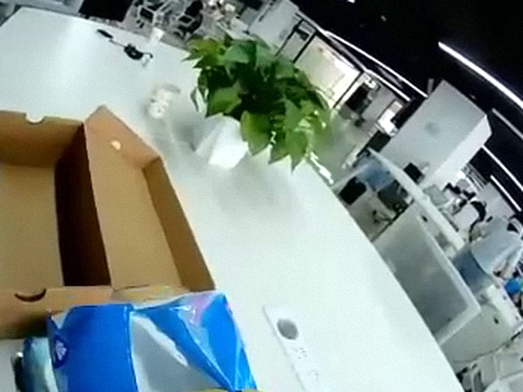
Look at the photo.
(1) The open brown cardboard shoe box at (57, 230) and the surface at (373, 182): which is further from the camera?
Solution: The surface at (373, 182)
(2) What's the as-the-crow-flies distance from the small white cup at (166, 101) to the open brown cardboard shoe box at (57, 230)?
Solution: About 50.4 centimetres
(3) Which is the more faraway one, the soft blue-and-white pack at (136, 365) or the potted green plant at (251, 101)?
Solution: The potted green plant
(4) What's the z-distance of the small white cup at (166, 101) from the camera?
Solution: About 76.6 centimetres
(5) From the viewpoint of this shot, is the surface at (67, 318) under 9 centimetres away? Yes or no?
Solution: No
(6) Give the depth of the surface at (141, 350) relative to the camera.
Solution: About 11.6 centimetres
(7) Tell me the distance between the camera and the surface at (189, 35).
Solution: About 581.4 centimetres
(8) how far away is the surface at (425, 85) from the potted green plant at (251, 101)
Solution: About 616.3 centimetres
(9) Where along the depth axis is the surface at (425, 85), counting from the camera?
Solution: About 546.4 centimetres
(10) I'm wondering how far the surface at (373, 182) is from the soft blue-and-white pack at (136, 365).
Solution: About 453.7 centimetres
